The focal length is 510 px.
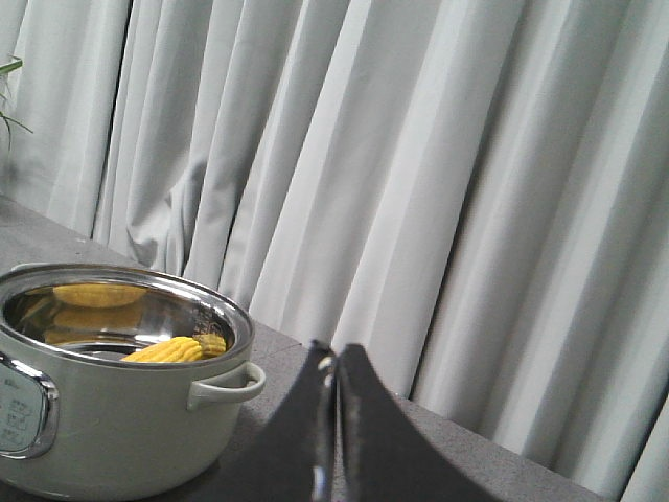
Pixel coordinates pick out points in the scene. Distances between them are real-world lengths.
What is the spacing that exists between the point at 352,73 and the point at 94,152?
24.70 inches

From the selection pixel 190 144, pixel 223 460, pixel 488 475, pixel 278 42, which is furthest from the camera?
pixel 190 144

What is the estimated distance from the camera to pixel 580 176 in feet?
2.25

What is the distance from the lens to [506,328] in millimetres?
738

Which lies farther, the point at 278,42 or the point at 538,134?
the point at 278,42

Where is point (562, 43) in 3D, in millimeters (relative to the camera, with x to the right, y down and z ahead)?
(287, -252, 661)

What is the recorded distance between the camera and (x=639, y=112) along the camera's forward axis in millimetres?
632

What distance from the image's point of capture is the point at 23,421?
0.37 m

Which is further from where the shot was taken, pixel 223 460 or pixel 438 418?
pixel 438 418

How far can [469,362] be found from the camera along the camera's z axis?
0.74 metres

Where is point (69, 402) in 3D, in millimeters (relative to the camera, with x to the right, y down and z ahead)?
(-195, 117, 374)

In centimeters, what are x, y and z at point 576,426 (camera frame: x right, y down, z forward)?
(32.0, 25.1, 69.6)

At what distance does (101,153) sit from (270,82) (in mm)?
424

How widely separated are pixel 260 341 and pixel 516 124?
1.668 ft

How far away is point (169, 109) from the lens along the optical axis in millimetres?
1024

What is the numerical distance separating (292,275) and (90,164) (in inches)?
21.95

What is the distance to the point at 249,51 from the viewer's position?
909 millimetres

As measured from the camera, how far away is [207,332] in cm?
57.0

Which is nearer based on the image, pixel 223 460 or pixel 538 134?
pixel 223 460

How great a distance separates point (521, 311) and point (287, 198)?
1.366ft

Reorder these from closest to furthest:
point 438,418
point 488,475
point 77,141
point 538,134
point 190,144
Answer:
1. point 488,475
2. point 538,134
3. point 438,418
4. point 190,144
5. point 77,141

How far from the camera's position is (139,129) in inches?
40.36

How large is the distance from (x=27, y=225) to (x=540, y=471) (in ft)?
3.54
